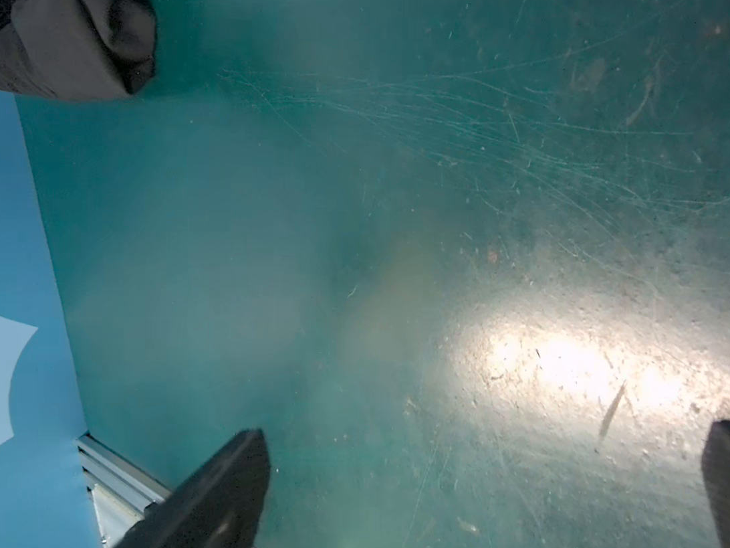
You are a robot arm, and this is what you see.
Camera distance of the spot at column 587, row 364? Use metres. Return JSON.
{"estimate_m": 0.204}

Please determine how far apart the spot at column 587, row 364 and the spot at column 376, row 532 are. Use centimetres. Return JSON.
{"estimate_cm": 21.8}

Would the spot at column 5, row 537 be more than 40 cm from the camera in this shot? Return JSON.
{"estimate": true}

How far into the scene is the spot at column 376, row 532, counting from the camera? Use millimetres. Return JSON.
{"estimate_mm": 354}

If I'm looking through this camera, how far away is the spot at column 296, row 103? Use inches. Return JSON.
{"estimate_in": 11.6}

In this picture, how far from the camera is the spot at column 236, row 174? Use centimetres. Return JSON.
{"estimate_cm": 35.8}

